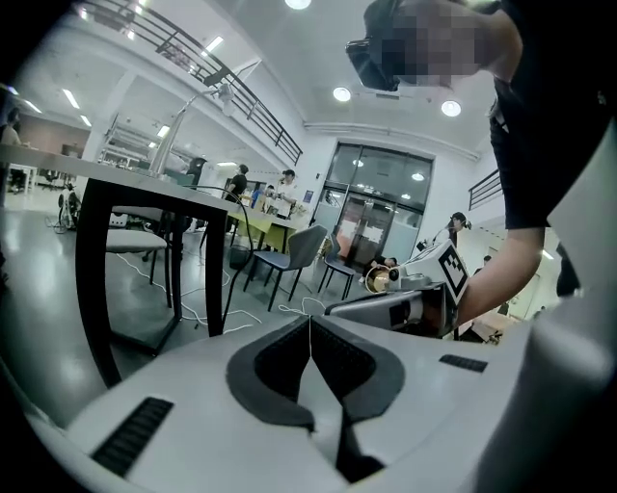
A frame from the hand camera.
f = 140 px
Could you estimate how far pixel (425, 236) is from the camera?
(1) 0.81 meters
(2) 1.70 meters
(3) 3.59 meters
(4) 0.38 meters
3

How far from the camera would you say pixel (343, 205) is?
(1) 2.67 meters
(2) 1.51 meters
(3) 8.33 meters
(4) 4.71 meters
4

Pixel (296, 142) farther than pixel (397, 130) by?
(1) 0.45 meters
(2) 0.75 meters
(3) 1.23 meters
3

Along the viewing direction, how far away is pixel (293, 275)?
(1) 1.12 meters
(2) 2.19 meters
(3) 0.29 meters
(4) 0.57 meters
2

